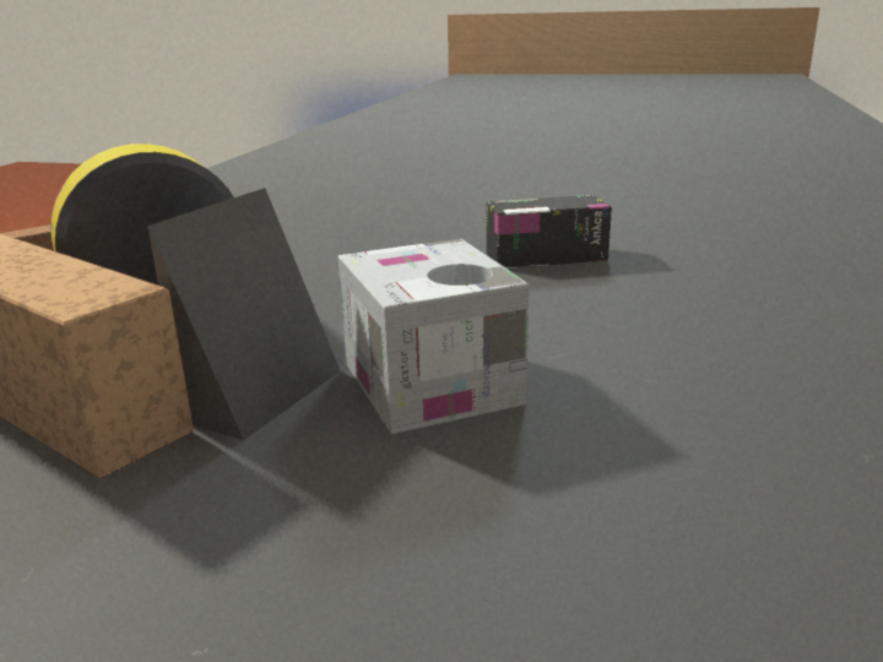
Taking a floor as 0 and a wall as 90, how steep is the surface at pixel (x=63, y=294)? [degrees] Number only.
0

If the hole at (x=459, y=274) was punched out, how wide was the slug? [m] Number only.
0.025

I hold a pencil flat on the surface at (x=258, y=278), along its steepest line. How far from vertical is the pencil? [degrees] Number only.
21

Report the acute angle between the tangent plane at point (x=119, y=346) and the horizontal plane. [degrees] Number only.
90

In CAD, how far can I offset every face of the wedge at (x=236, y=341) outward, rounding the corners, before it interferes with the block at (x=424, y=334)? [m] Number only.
0.004

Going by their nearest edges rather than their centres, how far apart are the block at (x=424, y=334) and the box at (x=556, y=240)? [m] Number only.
0.104

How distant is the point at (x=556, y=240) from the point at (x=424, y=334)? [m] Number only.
0.196

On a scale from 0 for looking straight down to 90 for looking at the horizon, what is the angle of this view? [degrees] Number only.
66

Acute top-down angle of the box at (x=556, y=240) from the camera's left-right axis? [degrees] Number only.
9

